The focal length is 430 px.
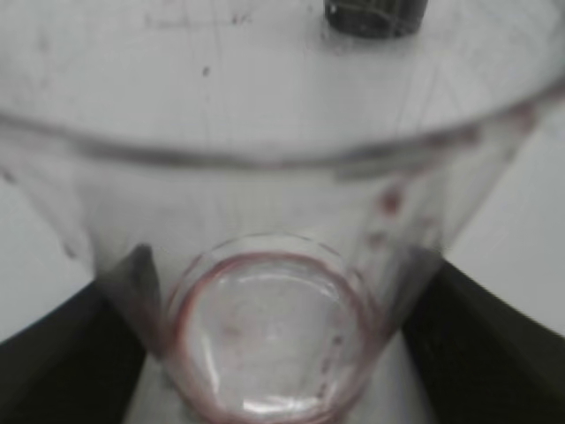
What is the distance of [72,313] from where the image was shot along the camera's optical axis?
0.282 ft

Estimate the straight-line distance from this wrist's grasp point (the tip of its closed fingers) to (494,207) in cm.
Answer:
6.8

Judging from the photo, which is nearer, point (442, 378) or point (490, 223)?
point (442, 378)

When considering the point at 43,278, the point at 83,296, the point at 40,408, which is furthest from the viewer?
the point at 43,278

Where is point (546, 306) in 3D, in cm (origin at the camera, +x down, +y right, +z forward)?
(2.7, 6.4, 10.6)

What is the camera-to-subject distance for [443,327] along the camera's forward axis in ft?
0.320

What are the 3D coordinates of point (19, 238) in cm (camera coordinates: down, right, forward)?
(1.2, -7.5, 12.5)

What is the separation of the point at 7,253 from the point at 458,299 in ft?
0.385

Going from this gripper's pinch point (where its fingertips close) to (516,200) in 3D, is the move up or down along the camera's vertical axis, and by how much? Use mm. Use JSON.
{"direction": "up", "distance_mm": 24}

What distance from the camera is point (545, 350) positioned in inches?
2.89

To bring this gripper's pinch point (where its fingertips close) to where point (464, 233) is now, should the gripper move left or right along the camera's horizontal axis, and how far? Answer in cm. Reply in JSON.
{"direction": "right", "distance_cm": 5.2}

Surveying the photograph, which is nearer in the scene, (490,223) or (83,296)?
(83,296)

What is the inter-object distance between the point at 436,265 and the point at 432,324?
0.015 meters

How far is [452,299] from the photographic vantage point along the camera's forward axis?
0.308ft

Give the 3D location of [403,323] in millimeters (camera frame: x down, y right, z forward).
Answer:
(32, 30, 109)

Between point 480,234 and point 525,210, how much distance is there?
0.70 inches

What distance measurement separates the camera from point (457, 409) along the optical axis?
3.54 inches

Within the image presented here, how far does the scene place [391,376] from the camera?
0.096 m

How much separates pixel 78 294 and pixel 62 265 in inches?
1.17

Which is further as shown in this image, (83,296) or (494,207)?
(494,207)

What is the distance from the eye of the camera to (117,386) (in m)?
0.094

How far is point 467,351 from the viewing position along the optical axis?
0.288ft

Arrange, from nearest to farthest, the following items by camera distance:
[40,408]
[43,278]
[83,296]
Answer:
[40,408] < [83,296] < [43,278]

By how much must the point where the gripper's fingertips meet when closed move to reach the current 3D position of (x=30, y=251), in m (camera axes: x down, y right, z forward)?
(-0.010, -0.070, 0.001)

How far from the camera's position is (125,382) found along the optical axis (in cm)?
10.1
